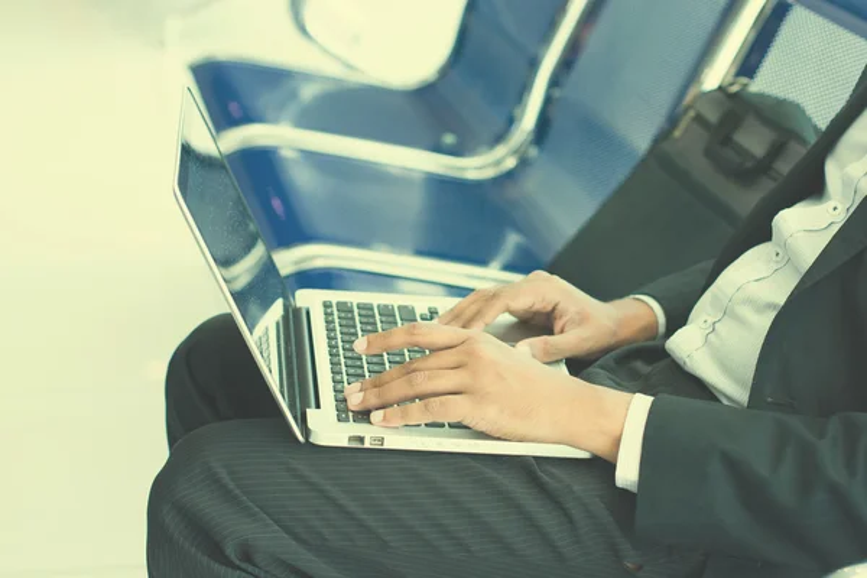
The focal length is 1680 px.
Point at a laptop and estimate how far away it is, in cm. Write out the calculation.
Location: (314, 318)
Edge pixels: (175, 185), (585, 457)
Apparent size = √((585 − 175)² + (457 − 185)²) = 492 px
Physical size ≈ 39.6 cm
Depth = focal length × physical size / apparent size = 1680 × 39.6 / 492 = 135.2 cm
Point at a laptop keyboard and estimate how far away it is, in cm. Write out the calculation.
Location: (367, 366)
Edge pixels: (363, 304), (369, 422)
Apparent size = √((369 − 363)² + (422 − 304)²) = 118 px
Physical size ≈ 10.1 cm
Depth = focal length × physical size / apparent size = 1680 × 10.1 / 118 = 143.8 cm
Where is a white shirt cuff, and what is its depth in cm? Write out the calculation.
Location: (632, 444)
Edge pixels: (624, 489), (640, 393)
Apparent size = √((640 − 624)² + (489 − 393)²) = 97 px
Physical size ≈ 7.2 cm
Depth = focal length × physical size / apparent size = 1680 × 7.2 / 97 = 124.7 cm
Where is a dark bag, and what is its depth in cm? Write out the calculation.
Location: (687, 191)
Edge pixels: (574, 283), (796, 104)
Apparent size = √((796 − 574)² + (283 − 104)²) = 285 px
Physical size ≈ 30.5 cm
Depth = focal length × physical size / apparent size = 1680 × 30.5 / 285 = 179.8 cm
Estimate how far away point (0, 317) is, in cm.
191.4
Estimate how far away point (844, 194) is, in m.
1.37
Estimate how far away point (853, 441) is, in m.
1.22
